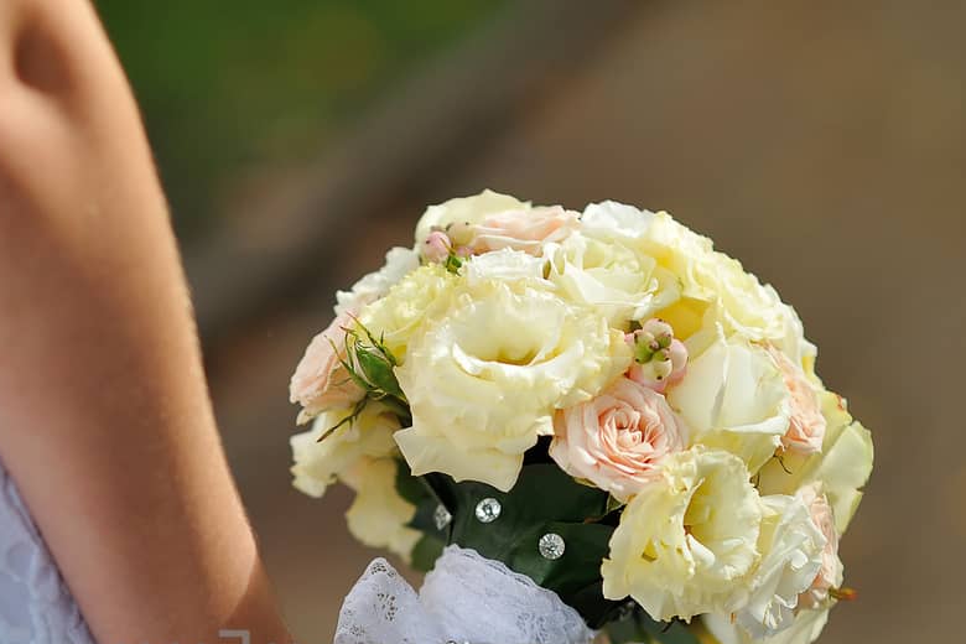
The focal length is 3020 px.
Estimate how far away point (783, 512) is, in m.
0.95
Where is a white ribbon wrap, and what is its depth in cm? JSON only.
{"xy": [502, 632], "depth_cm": 97.4}
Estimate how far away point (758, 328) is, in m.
0.97
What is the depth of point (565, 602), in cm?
99.2
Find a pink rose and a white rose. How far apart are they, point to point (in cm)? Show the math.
Pink rose: at (617, 439), depth: about 93.5 cm
White rose: at (498, 375), depth: about 92.8 cm
Gap in the image plane: about 4.2 cm
Depth gap = 93.5 - 92.8 = 0.7 cm
Straight-line distance = sqrt(gap in the image plane^2 + depth gap^2) = sqrt(4.2^2 + 0.7^2) = 4.3 cm
